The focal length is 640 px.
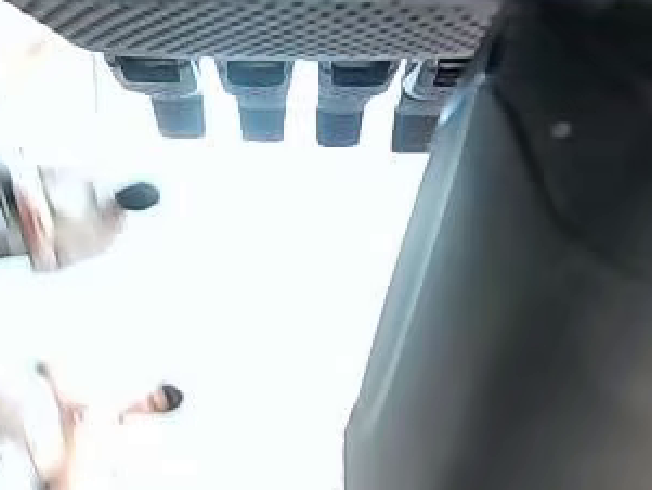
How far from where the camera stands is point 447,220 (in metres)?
0.063

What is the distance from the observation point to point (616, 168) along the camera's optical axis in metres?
0.049

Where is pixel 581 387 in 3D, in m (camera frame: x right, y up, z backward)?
(0.021, -0.012, -0.054)

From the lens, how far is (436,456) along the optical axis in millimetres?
63

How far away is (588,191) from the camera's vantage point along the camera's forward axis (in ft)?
0.166

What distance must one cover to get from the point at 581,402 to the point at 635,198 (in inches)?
0.68

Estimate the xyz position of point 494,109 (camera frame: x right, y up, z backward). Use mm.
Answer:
(15, 12, -57)

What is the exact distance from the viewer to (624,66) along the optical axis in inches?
1.96

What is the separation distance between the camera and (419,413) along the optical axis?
65 millimetres

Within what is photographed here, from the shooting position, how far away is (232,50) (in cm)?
9.3

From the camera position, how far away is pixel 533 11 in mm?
55

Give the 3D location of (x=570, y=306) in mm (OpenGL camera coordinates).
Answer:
(20, -5, -53)

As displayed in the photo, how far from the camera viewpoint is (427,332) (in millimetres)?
64
